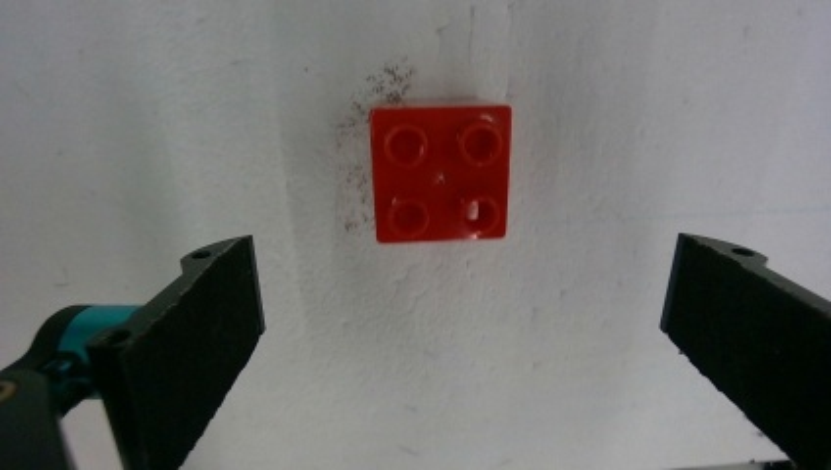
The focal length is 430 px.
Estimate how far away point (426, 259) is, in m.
0.147
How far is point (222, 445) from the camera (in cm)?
17.1
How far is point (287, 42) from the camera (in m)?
0.122
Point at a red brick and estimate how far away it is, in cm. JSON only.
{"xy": [441, 173], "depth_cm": 11.7}
